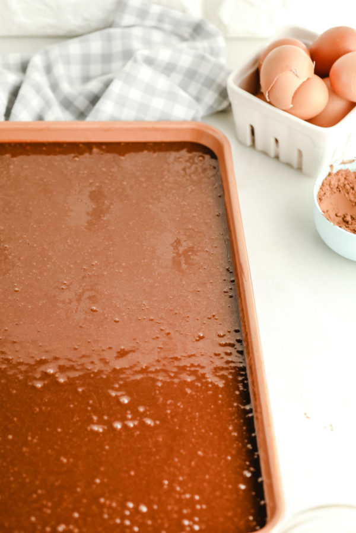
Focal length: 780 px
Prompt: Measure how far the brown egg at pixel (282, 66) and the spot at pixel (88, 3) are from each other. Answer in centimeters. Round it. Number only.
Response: 23

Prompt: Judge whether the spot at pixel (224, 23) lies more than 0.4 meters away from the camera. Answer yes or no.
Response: yes

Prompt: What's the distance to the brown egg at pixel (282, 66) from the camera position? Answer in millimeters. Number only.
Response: 616

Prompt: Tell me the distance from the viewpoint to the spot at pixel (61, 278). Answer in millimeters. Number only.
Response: 608

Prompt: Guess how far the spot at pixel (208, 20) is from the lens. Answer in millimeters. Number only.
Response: 769

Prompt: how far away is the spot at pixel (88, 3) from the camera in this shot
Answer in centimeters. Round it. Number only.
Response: 74

